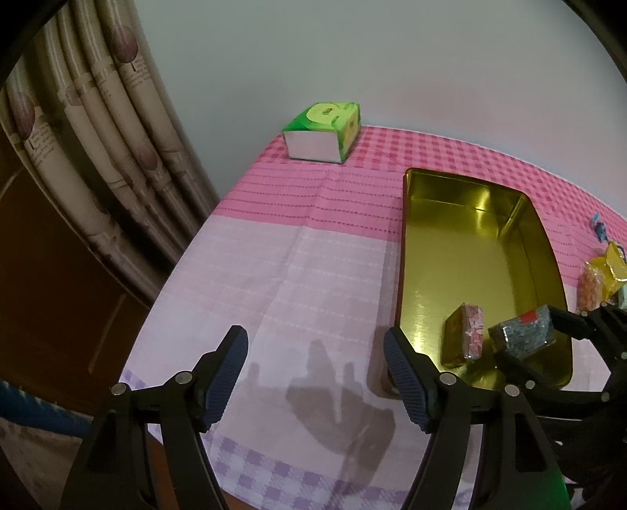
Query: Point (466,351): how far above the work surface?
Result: 3.0cm
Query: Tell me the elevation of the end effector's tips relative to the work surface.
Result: 8.0cm
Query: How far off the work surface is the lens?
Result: 20.6cm
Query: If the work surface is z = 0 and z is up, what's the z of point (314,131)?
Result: 5.6cm
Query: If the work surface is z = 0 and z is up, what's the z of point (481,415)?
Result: 12.4cm
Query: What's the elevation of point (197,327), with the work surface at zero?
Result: 0.0cm
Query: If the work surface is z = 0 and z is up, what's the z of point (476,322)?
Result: 3.1cm
